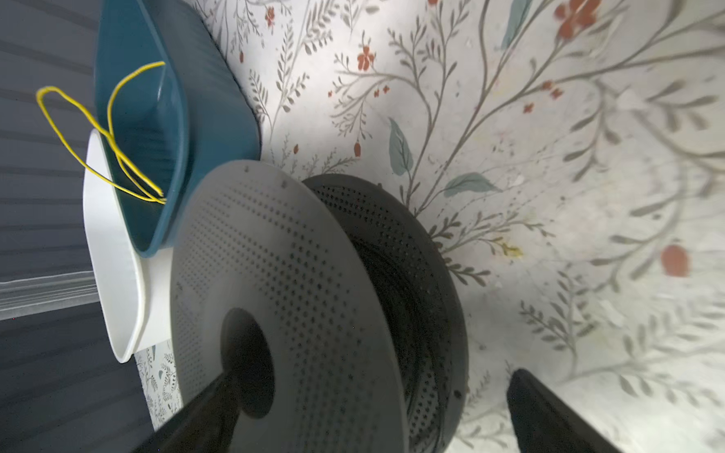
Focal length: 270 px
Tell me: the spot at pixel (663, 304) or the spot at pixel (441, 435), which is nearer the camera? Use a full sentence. Measured from the camera, the closer of the spot at pixel (663, 304) and the spot at pixel (441, 435) is the spot at pixel (663, 304).
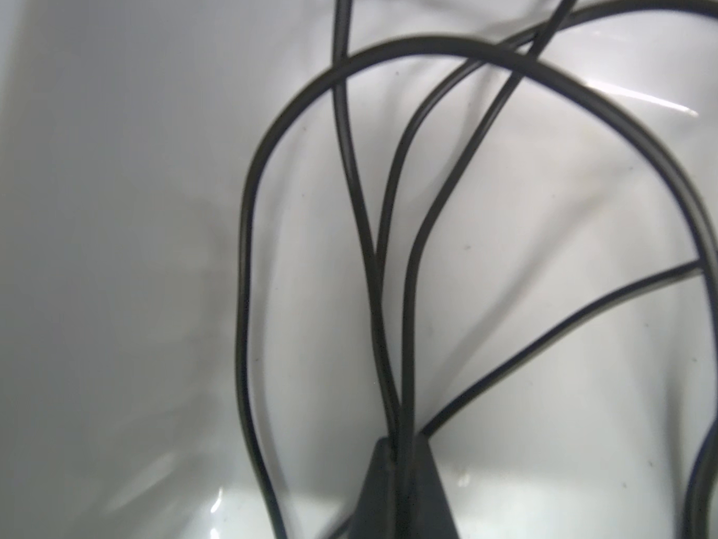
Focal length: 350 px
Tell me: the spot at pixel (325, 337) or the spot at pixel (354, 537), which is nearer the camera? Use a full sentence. Measured from the camera, the closer of the spot at pixel (325, 337) and the spot at pixel (354, 537) is the spot at pixel (354, 537).
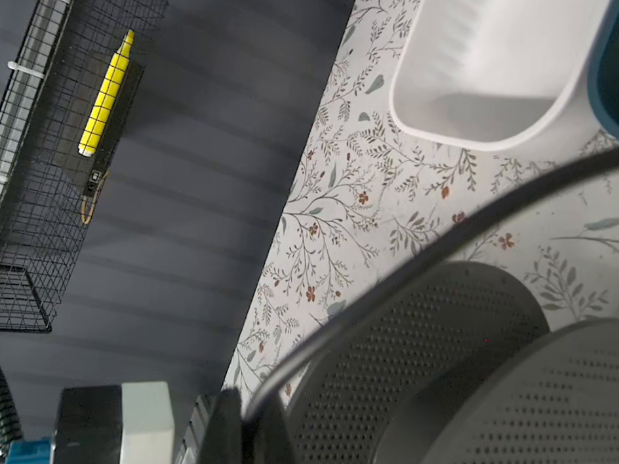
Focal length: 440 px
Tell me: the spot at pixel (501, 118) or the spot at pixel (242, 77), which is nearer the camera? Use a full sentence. Measured from the camera, the closer of the spot at pixel (501, 118) and the spot at pixel (242, 77) is the spot at pixel (501, 118).
